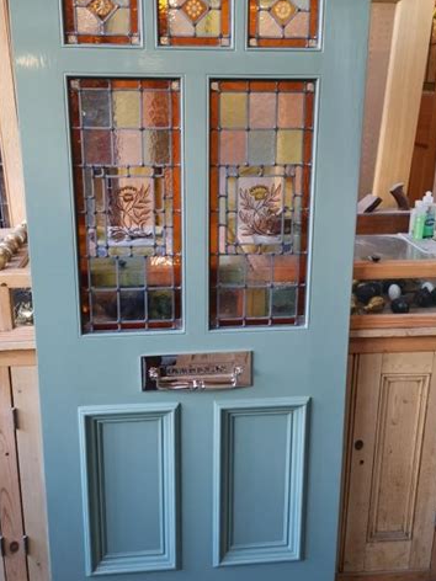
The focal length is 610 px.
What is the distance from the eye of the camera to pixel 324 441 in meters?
1.64

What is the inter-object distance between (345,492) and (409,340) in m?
0.49

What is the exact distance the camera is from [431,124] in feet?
8.08

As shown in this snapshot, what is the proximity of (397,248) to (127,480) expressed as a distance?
39.9 inches

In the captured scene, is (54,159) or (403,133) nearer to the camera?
(54,159)

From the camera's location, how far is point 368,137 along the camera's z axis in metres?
2.17

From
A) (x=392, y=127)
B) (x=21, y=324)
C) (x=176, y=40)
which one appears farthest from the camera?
(x=392, y=127)

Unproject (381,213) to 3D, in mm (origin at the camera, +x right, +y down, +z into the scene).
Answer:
(535, -253, 2008)

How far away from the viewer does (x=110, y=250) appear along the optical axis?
1.46 meters

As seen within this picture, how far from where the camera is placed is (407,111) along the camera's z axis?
2120 mm

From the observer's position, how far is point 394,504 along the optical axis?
184 cm

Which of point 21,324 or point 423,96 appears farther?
point 423,96

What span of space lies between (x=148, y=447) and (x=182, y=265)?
0.50 meters

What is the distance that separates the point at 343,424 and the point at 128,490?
59 centimetres

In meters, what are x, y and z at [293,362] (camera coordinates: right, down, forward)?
(0.19, 0.18, 1.56)

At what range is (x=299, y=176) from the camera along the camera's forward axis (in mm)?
1442

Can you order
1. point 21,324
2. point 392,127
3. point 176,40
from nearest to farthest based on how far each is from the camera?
1. point 176,40
2. point 21,324
3. point 392,127

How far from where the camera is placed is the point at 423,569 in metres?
1.92

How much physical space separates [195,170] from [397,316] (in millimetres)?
685

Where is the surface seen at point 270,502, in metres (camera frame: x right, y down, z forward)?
(0.14, 0.58, 1.69)

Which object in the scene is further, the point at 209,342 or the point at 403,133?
the point at 403,133

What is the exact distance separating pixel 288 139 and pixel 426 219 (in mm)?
653

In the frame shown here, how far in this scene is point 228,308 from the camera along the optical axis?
1533 millimetres
